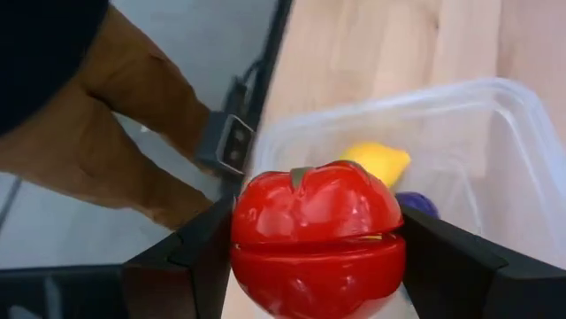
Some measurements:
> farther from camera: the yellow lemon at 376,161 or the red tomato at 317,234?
The yellow lemon is more distant.
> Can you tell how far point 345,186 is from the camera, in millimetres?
That's 80 mm.
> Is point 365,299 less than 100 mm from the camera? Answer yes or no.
Yes
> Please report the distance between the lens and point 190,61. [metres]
Around 1.498 m.
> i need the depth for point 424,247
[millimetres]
The depth is 81 mm.
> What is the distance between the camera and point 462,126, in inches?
Estimated at 9.1 in.
